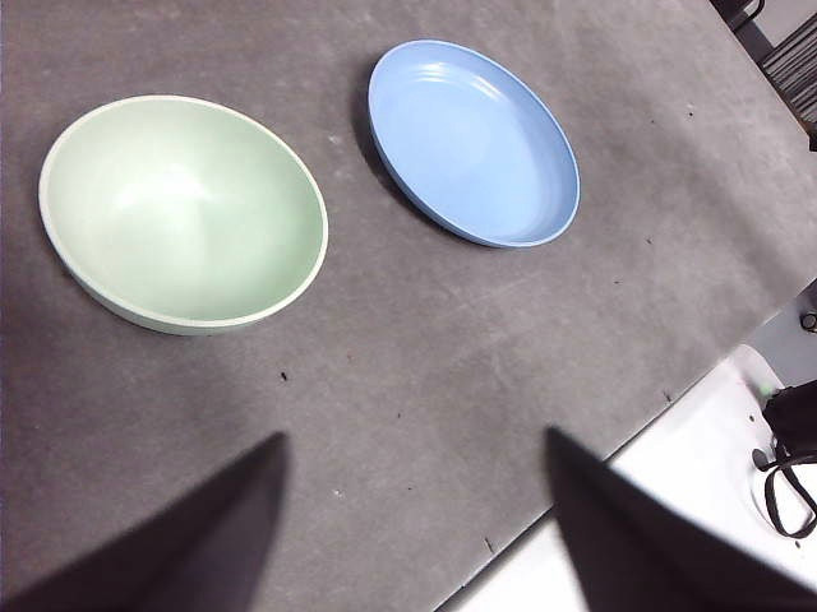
- If I want the fingers aimed exactly at the bowl at [183, 212], how do I shift them without going forward (cm)?
- 13.7 cm to the left and 0.4 cm up in the gripper's frame.
- Along the approach direction, how far is the bowl at [183, 212] past the fingertips (cm)?
- Around 23.0 cm to go.
